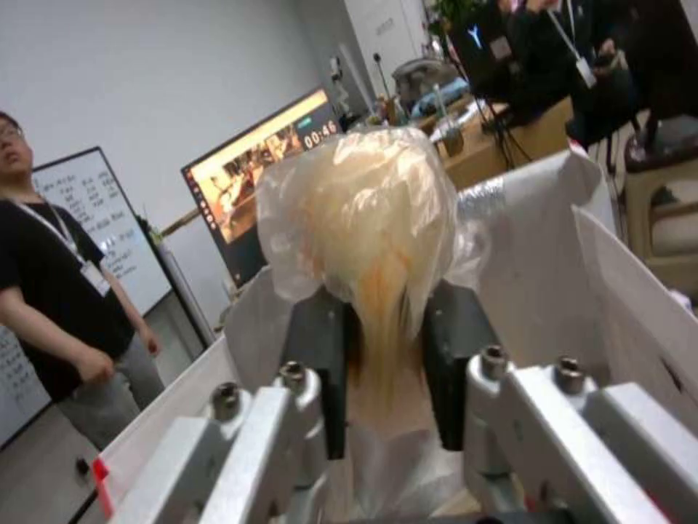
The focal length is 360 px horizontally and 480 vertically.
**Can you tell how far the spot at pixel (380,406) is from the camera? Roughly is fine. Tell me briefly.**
Approximately 12 cm.

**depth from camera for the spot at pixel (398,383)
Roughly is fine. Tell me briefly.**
Depth: 12 cm.

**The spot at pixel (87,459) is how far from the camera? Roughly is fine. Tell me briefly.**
Close to 216 cm.

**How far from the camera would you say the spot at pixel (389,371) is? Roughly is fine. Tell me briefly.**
Its depth is about 12 cm.

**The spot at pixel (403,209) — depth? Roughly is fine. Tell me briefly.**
It's 11 cm away.

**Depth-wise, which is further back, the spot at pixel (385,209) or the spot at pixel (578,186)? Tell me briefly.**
The spot at pixel (578,186) is the more distant one.

